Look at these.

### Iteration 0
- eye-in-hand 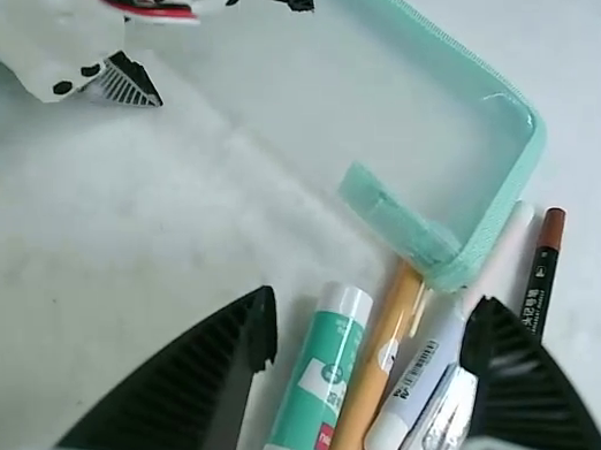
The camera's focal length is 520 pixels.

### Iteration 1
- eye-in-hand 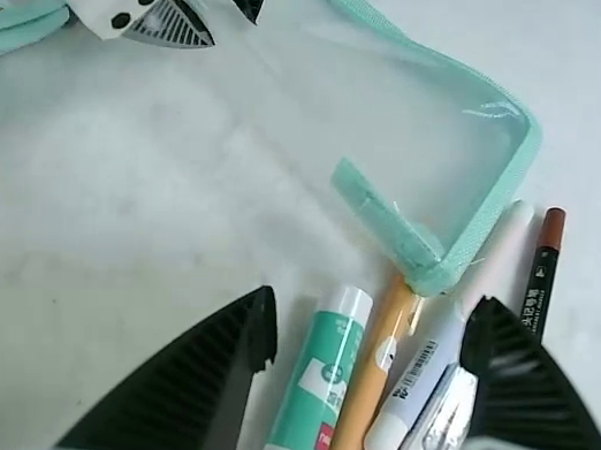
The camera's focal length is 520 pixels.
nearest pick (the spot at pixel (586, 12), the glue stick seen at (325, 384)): The glue stick seen at (325, 384).
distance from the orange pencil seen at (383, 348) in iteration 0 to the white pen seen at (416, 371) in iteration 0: 1.4 cm.
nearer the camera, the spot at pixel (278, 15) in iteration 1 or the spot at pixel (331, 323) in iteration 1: The spot at pixel (331, 323) in iteration 1.
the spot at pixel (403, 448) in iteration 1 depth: 17.8 cm.
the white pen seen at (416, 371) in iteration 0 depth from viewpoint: 19.1 cm.
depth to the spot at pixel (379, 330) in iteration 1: 19.5 cm.
